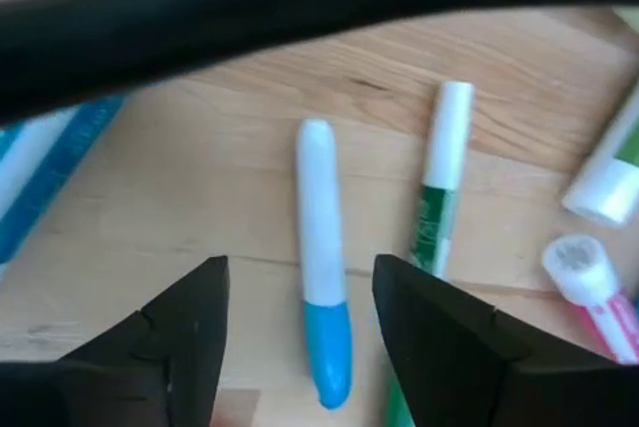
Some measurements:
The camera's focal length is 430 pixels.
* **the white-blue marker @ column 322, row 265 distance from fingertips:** 13 millimeters.
